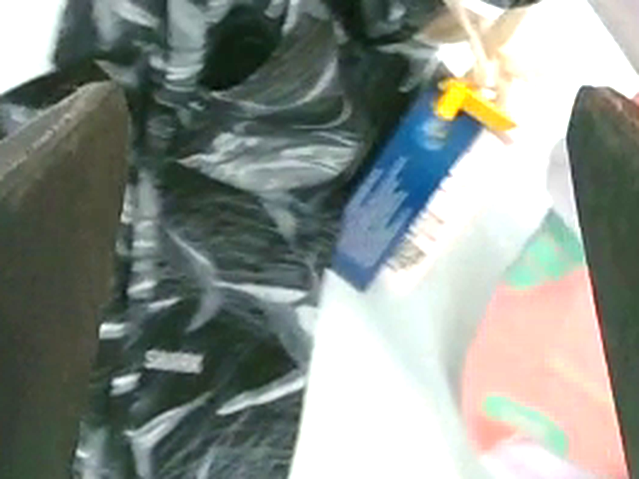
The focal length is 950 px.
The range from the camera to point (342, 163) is four hundred seventy-four millimetres.
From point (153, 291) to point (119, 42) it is one hundred forty-eight millimetres.
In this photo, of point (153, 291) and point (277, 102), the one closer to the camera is point (277, 102).
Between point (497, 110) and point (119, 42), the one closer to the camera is point (497, 110).
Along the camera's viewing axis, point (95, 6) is five hundred thirty-one millimetres out.
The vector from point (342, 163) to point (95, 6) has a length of one hundred seventy-eight millimetres.
